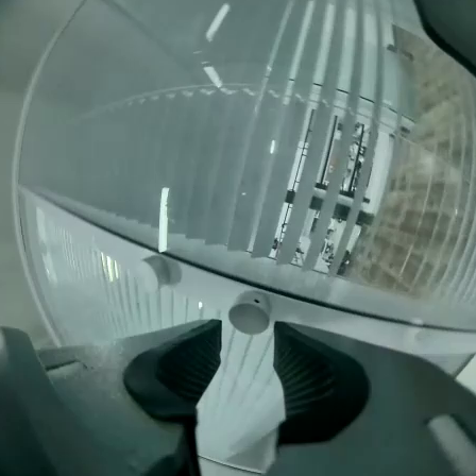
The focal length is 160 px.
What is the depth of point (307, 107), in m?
0.099
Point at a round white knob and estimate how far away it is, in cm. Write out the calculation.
Location: (251, 313)
Endpoints: (228, 313), (270, 313)
Size in pixels = 270 − 228 = 42 px
Actual size ≈ 2.9 cm
Depth = focal length × actual size / size in pixels = 160 × 2.9 / 42 = 11.0 cm
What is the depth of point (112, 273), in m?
0.224
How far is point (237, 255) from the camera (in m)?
0.145
